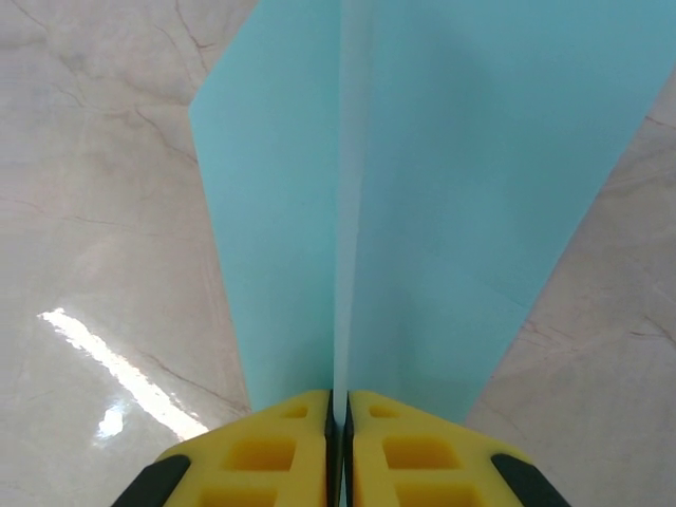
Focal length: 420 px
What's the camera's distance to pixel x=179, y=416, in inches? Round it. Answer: Around 4 inches
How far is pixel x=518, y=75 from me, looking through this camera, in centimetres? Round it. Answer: Around 10 centimetres
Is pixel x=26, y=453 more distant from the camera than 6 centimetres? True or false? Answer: True
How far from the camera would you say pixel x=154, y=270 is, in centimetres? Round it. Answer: Around 10 centimetres
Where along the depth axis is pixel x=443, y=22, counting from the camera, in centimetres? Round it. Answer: Around 10 centimetres
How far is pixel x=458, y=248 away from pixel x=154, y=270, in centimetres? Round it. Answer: Around 7 centimetres
